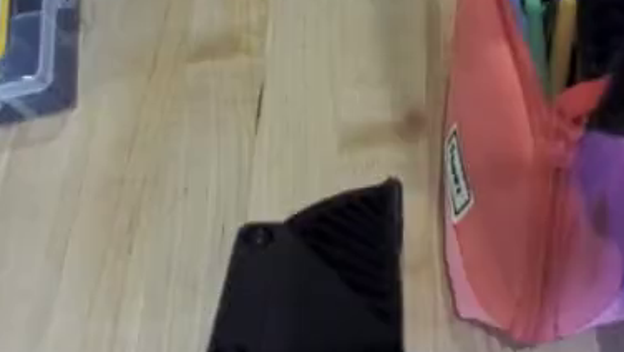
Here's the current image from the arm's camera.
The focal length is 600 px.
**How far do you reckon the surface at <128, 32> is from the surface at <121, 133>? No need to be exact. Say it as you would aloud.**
seven centimetres

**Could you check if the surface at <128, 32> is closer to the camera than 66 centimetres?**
yes

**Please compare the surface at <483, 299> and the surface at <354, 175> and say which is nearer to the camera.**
the surface at <483, 299>

